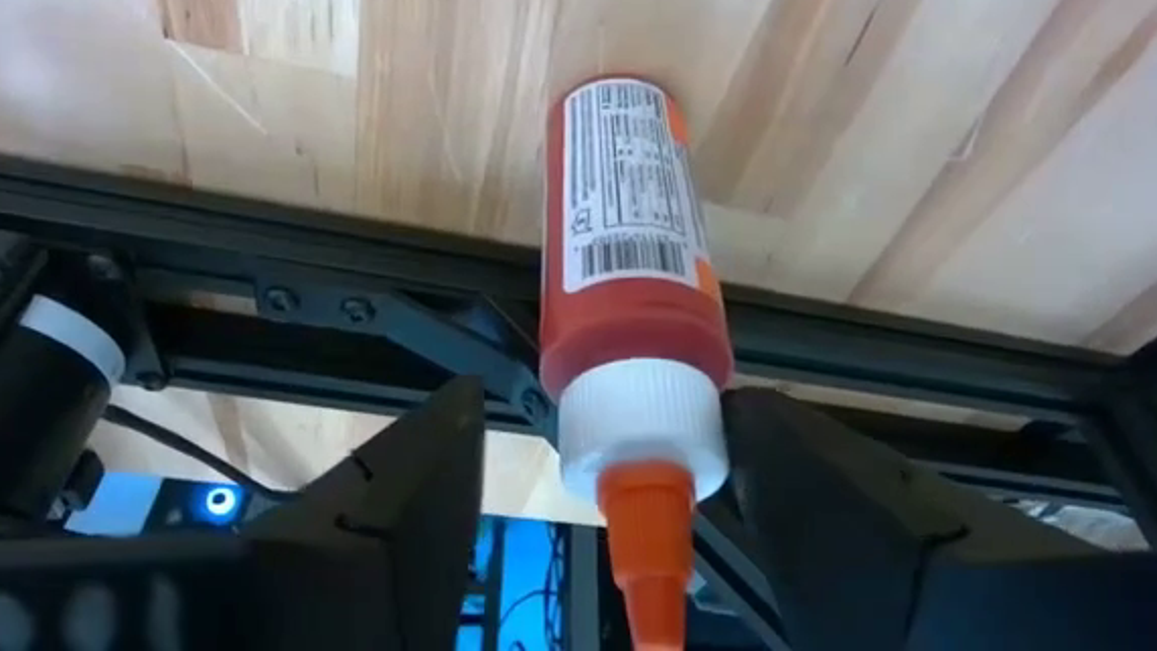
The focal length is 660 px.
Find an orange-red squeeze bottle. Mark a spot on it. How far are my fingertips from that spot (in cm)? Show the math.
Where the fingertips would meet: at (615, 407), depth ≈ 11.0 cm
Orange-red squeeze bottle: at (625, 307), depth ≈ 10.3 cm
Forward = object depth - fingertip depth = 10.3 - 11.0 = -0.7 cm
Right of the fingertips ≈ 0.1 cm
Down from the fingertips ≈ -1.7 cm
Total distance = sqrt(forward^2 + right^2 + down^2) = sqrt((-0.7)^2 + 0.1^2 + (-1.7)^2) = 1.8 cm
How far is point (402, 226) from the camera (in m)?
0.19
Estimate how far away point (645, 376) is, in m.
0.10
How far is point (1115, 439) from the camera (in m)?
0.22
